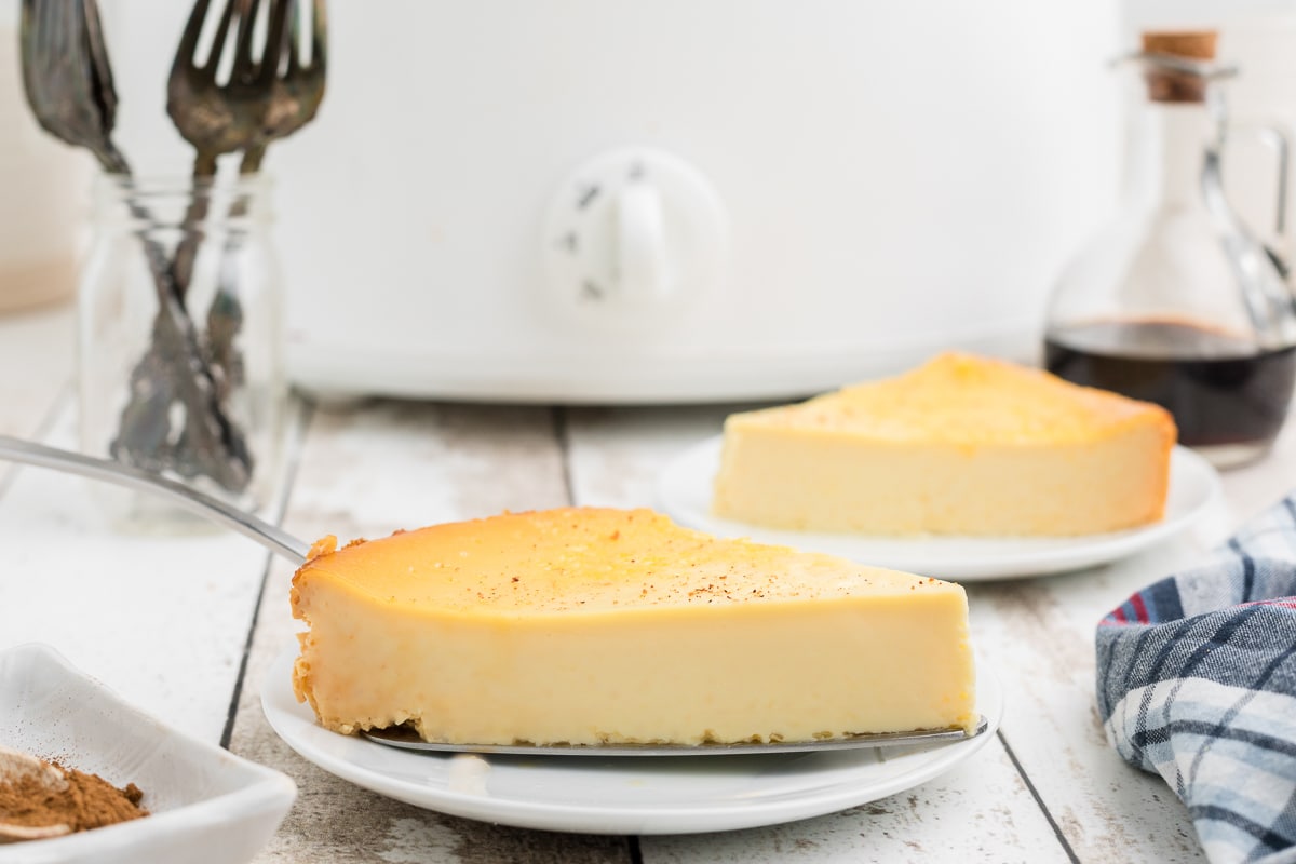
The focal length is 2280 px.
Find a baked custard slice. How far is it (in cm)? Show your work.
Pixel: (623, 637)
Edges: (297, 617), (971, 653)
Apparent size = √((971 − 297)² + (653 − 617)²) = 675 px
Real size ≈ 15.7 cm
Distance from the camera = focal length × real size ÷ apparent size = 2280 × 15.7 ÷ 675 = 53.0 cm
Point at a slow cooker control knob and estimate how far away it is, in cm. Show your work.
Pixel: (634, 239)
Edges: (550, 287), (714, 192)
Apparent size = √((714 − 550)² + (287 − 192)²) = 190 px
Real size ≈ 6.6 cm
Distance from the camera = focal length × real size ÷ apparent size = 2280 × 6.6 ÷ 190 = 79.2 cm
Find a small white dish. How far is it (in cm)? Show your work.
Pixel: (618, 778)
Edges: (271, 726), (976, 752)
Apparent size = √((976 − 271)² + (752 − 726)²) = 705 px
Real size ≈ 16.0 cm
Distance from the camera = focal length × real size ÷ apparent size = 2280 × 16.0 ÷ 705 = 51.7 cm
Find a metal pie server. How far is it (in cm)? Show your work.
Pixel: (744, 747)
Edges: (365, 738), (987, 727)
Apparent size = √((987 − 365)² + (738 − 727)²) = 622 px
Real size ≈ 14.5 cm
Distance from the camera = focal length × real size ÷ apparent size = 2280 × 14.5 ÷ 622 = 53.2 cm
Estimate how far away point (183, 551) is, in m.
0.722
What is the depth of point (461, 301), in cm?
81.3
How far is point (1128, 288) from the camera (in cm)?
83.7
